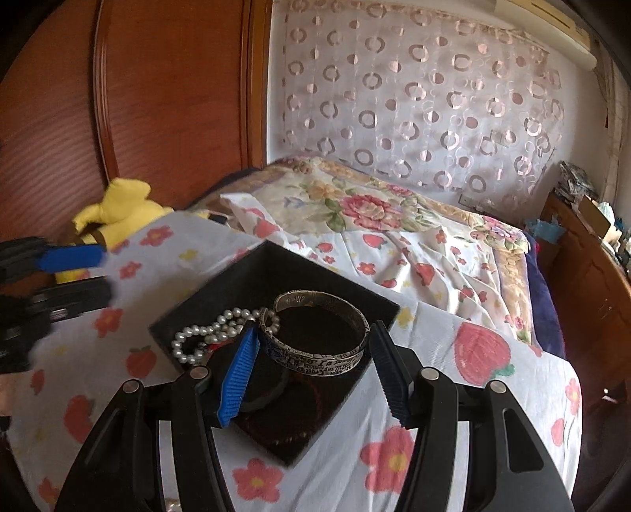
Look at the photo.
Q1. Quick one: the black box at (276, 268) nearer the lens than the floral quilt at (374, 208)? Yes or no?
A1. Yes.

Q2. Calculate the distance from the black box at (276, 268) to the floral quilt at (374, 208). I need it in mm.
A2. 835 mm.

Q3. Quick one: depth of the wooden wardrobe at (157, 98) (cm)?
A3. 55.6 cm.

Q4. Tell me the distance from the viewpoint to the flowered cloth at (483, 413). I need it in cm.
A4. 5.3 cm.

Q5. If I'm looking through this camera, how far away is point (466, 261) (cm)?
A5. 74.0 cm.

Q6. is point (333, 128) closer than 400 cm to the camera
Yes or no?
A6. Yes.

